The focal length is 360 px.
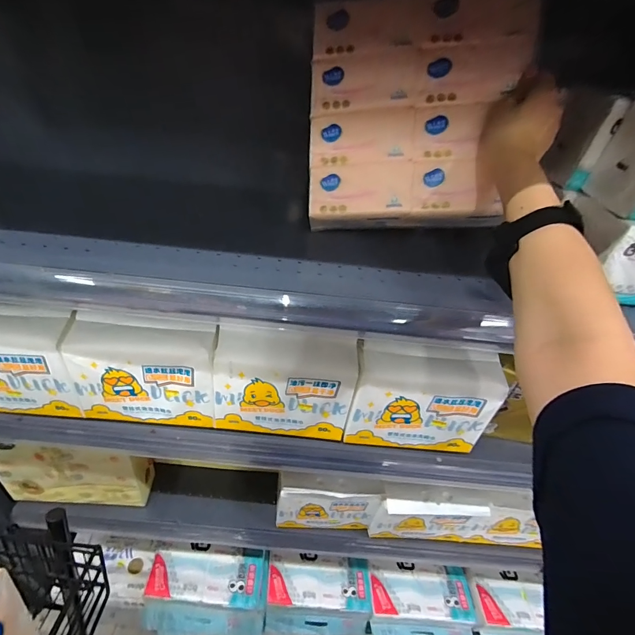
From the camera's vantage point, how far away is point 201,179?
63.8 centimetres

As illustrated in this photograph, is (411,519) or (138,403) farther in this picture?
(411,519)

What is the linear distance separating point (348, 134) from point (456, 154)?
0.426ft

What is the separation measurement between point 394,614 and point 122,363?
1059 millimetres

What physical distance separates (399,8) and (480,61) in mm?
110

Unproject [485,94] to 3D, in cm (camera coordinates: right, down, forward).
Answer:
(18.5, -24.7, 45.1)

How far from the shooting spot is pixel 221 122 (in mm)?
622

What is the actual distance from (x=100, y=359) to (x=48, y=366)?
8.3cm

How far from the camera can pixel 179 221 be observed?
2.089 feet

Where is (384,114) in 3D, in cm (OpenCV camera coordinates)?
(7.6, -24.1, 46.8)

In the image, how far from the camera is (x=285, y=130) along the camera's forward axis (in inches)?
25.04

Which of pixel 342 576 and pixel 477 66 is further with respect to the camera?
pixel 342 576

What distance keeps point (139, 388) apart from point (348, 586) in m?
0.93

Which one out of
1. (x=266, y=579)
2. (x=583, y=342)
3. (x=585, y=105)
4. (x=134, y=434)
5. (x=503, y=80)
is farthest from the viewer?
(x=266, y=579)

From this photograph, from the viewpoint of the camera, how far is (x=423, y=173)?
1.524ft

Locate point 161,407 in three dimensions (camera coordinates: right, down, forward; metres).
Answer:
(-0.245, 0.142, 0.527)

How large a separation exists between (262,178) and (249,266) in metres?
0.29

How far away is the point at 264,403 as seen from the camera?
0.53m

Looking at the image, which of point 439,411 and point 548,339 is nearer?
point 548,339

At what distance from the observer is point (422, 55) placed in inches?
18.18

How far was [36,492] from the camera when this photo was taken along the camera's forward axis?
695 mm

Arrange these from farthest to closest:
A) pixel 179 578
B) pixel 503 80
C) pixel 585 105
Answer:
pixel 179 578
pixel 585 105
pixel 503 80

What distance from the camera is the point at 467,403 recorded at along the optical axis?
53.1 centimetres
